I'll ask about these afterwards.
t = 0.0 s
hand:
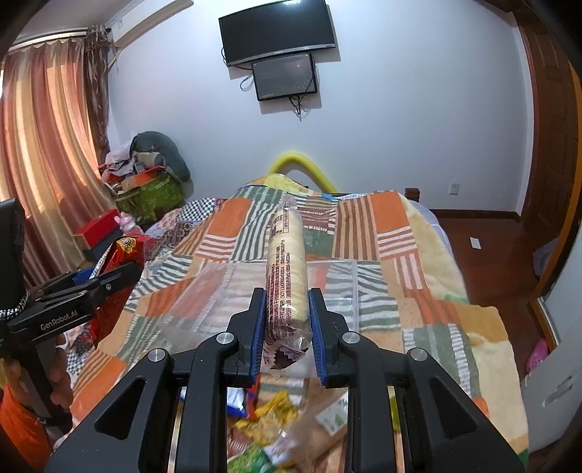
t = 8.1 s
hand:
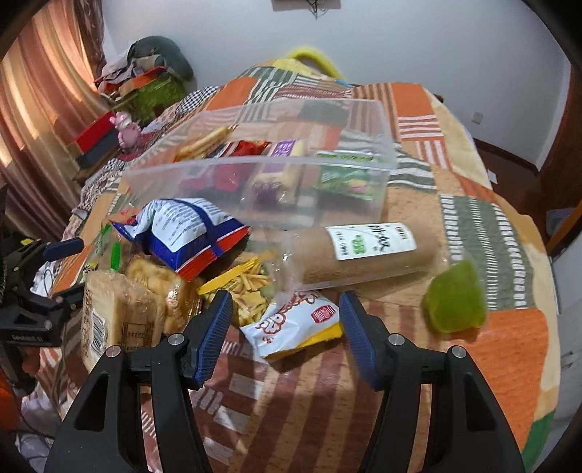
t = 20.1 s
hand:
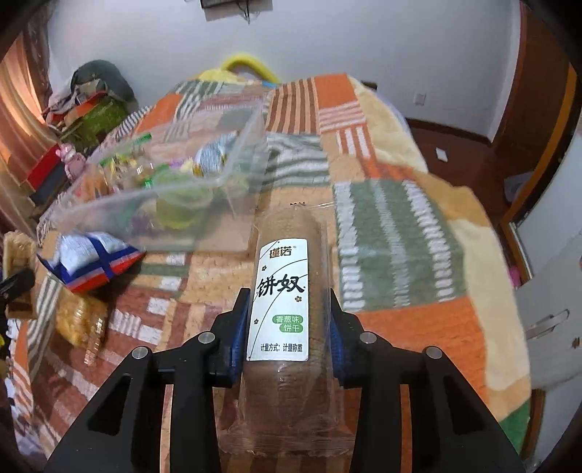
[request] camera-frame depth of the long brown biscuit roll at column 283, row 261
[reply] 10.3 cm.
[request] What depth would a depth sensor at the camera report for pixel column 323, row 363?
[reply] 7.8 cm.
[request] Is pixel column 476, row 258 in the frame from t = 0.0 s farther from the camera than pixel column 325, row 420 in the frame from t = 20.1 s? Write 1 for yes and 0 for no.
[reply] 1
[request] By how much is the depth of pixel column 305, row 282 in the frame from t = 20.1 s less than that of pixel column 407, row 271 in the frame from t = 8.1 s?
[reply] 4.0 cm.
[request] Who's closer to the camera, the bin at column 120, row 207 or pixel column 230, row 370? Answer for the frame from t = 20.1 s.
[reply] Pixel column 230, row 370.
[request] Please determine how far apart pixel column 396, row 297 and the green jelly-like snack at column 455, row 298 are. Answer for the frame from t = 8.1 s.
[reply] 4.5 cm.
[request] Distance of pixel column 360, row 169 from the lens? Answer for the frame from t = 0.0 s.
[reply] 146.4 cm.
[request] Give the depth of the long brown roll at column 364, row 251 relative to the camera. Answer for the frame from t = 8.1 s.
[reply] 12.7 cm.
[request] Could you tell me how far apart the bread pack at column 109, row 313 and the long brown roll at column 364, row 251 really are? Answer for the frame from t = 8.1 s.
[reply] 15.0 cm.
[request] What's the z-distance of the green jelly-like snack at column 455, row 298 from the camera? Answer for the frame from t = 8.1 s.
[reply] 10.7 cm.
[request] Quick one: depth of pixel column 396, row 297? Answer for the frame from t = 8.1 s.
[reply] 14.3 cm.
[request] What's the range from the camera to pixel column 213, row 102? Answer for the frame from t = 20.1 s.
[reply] 49.8 cm.
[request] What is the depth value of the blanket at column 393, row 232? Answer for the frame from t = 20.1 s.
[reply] 16.2 cm.
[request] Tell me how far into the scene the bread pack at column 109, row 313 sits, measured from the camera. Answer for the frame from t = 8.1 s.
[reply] 9.0 cm.
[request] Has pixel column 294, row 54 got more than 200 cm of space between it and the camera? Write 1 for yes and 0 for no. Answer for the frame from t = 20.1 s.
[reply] 0
